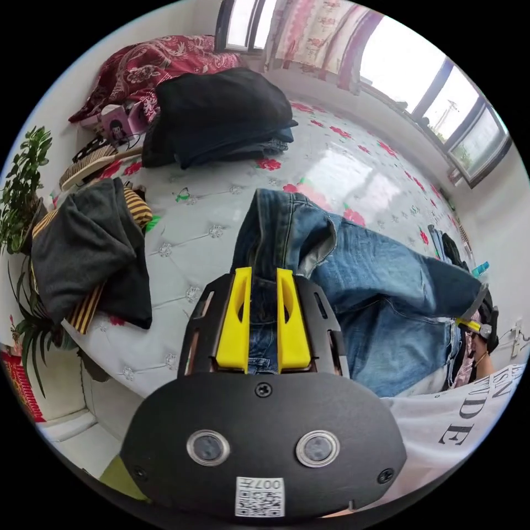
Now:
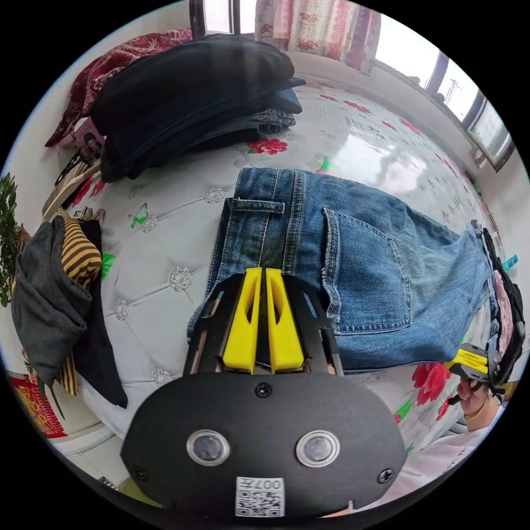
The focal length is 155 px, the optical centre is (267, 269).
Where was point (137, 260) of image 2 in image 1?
[181, 221]
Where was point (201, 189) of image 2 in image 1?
[226, 185]
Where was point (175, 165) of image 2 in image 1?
[206, 166]
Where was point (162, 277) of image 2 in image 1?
[202, 230]
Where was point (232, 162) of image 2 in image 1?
[246, 172]
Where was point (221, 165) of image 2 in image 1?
[239, 173]
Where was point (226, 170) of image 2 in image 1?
[242, 176]
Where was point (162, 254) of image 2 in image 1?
[201, 219]
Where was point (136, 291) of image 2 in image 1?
[179, 239]
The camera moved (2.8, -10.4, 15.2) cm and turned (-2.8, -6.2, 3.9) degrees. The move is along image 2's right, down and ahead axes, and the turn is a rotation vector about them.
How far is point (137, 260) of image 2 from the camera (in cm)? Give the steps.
In image 1: (181, 221)
Lens distortion: too large to triangulate
Depth ≈ 19.5 cm
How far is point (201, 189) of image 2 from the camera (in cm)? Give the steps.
In image 1: (226, 185)
Lens distortion: too large to triangulate
Depth ≈ 23.2 cm
